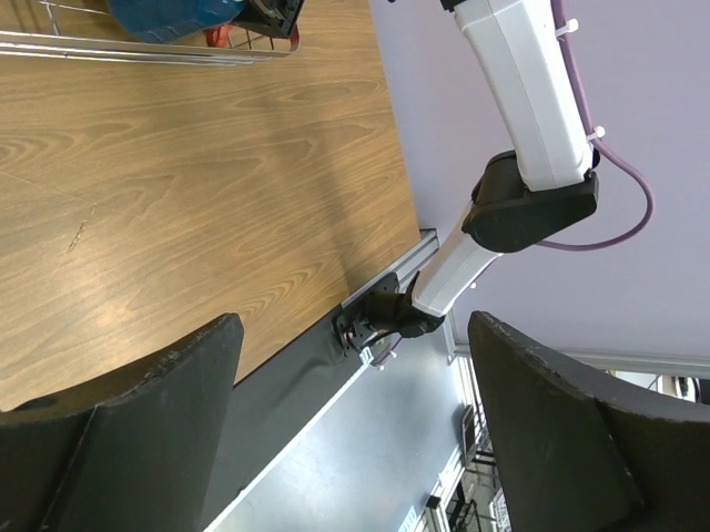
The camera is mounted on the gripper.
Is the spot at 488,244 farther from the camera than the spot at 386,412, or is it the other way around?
The spot at 386,412 is farther.
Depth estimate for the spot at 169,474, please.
The spot at 169,474 sits about 94 mm away.
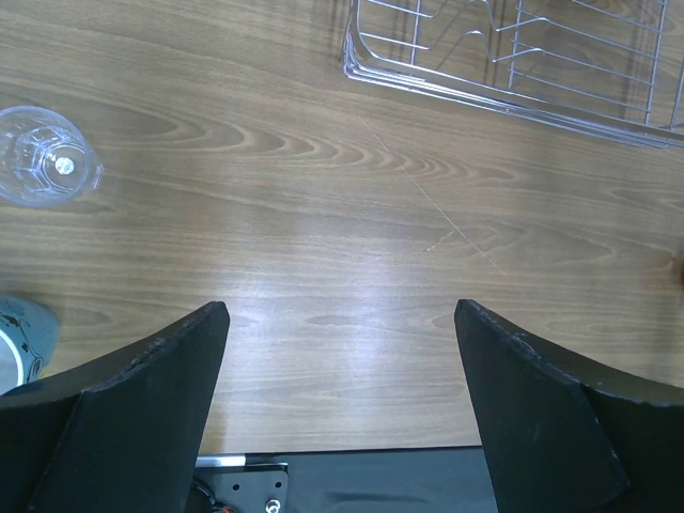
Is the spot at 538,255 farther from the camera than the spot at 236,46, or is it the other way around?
The spot at 538,255 is farther.
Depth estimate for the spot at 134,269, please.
The spot at 134,269 sits about 356 mm away.
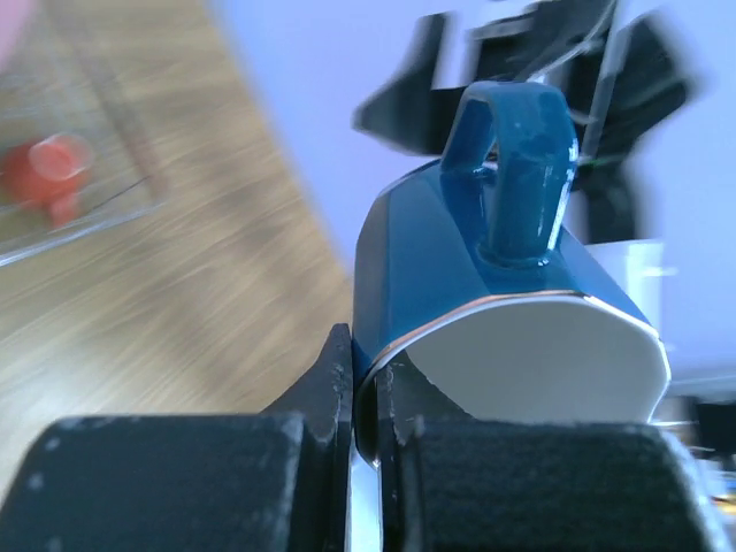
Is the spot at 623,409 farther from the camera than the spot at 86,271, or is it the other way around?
The spot at 86,271 is farther.
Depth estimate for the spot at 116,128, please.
The spot at 116,128 sits about 555 mm away.
